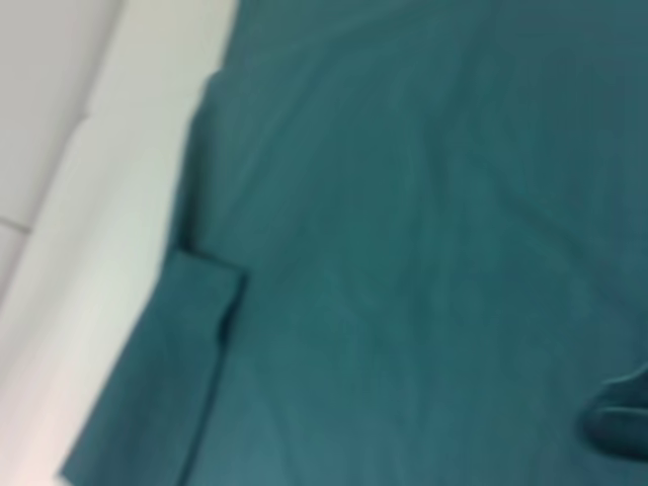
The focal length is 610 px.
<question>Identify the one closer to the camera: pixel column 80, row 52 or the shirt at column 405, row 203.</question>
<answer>the shirt at column 405, row 203</answer>
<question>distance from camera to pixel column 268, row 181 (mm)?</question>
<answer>about 459 millimeters</answer>
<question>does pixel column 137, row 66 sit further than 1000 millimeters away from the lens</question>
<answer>no</answer>
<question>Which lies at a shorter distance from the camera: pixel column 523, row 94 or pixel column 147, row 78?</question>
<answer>pixel column 523, row 94</answer>
